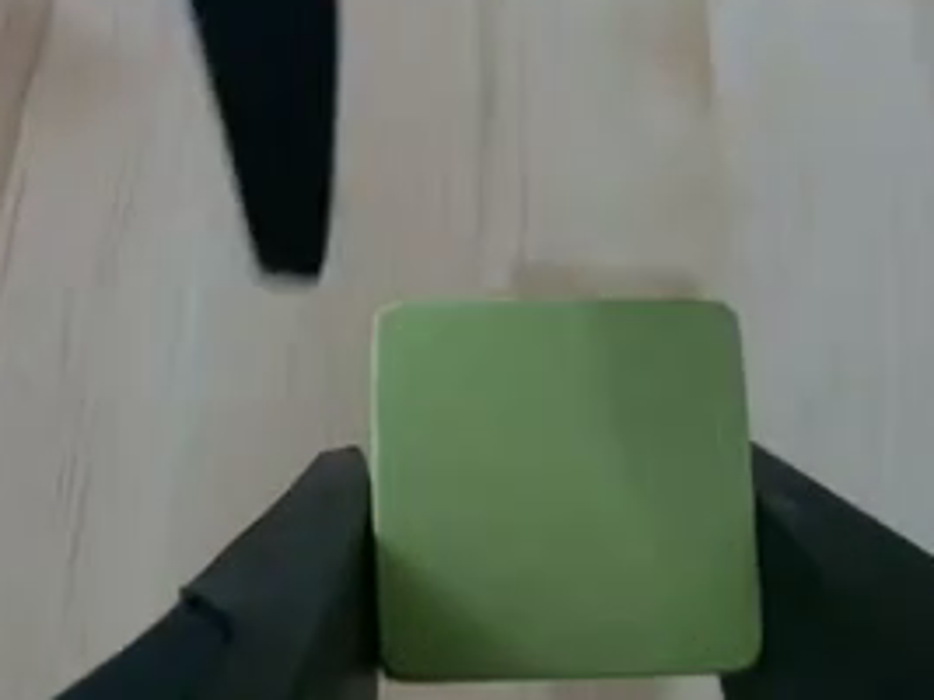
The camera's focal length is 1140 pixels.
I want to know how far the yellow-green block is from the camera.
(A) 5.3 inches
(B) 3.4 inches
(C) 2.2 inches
B
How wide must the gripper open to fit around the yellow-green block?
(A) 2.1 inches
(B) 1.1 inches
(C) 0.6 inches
B
